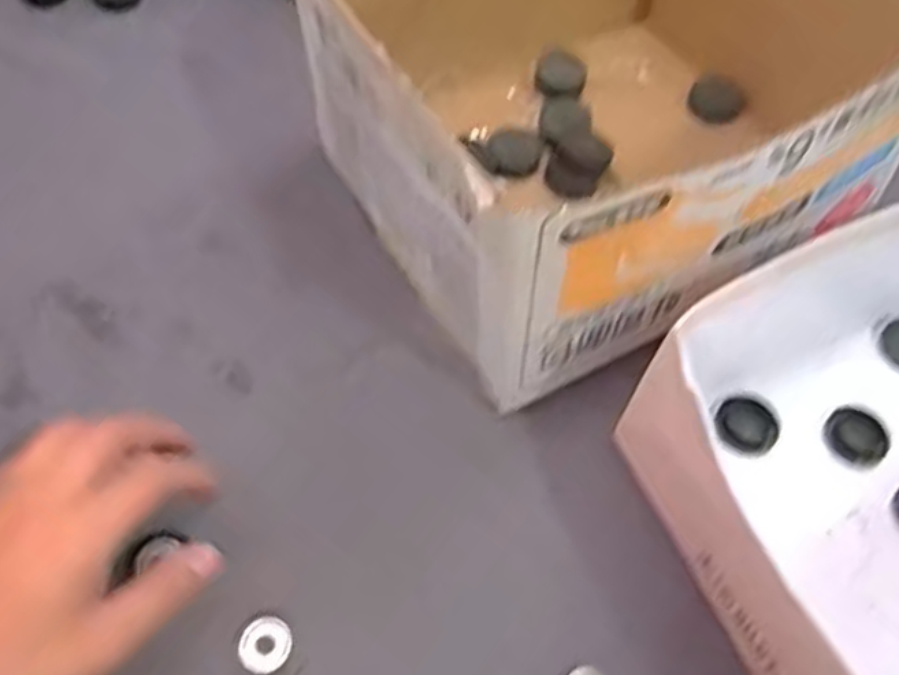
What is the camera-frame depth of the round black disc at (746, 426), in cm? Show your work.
Edges: (714, 426), (779, 426)
Physical span parallel to the image plane ≈ 3.4 cm
Apparent span = 779 - 714 = 65 px
Focal length ≈ 900 px
Distance = focal length * physical span / apparent span = 900 * 3.4 / 65 = 47.1 cm
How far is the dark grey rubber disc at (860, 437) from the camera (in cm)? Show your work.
Edges: (824, 437), (889, 437)
Physical span parallel to the image plane ≈ 3.4 cm
Apparent span = 889 - 824 = 65 px
Distance = focal length * physical span / apparent span = 900 * 3.4 / 65 = 47.1 cm
